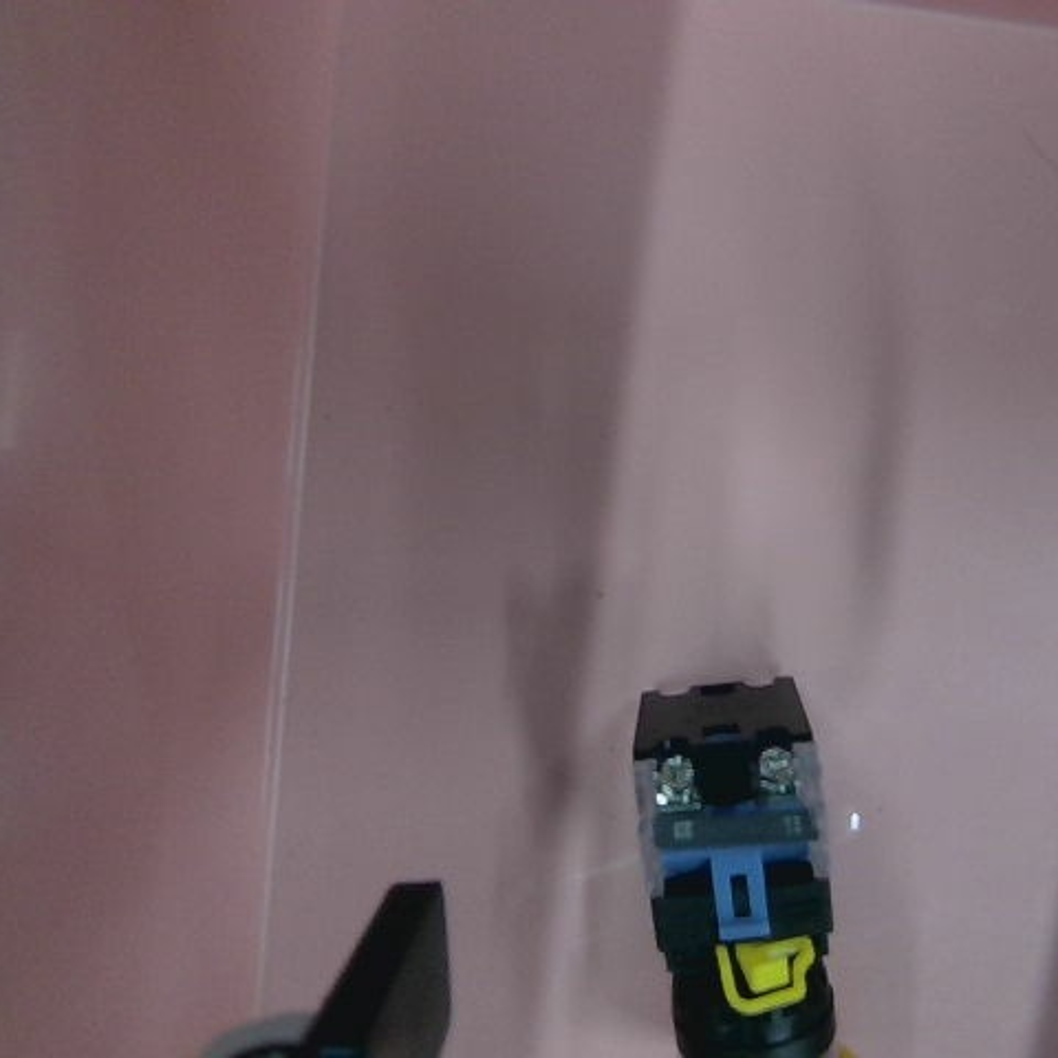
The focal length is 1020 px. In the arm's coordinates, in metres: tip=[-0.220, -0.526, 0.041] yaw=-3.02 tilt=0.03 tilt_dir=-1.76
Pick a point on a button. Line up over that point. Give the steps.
Button: pixel (726, 849)
Spot straight below the gripper: (749, 896)
Gap right in the image ≈ -0.003 m
Gap up in the image ≈ 0.007 m
Image right, in the arm's axes = (cos(yaw), sin(yaw)) = (cos(-3.02), sin(-3.02)) = (-0.993, -0.121)
Image up, in the arm's axes = (-sin(yaw), cos(yaw)) = (0.121, -0.993)
Move = gap right · image right + gap up · image up = -0.003 · (-0.993, -0.121) + 0.007 · (0.121, -0.993) = (0.004, -0.007) m
Goal = tip + move = (-0.220, -0.526) + (0.004, -0.007) = (-0.216, -0.533) m
Distance to move = √(0.004² + (-0.007)²) = 0.008 m
Lined up already (within 0.02 m)? 0.008 < 0.02, so yes
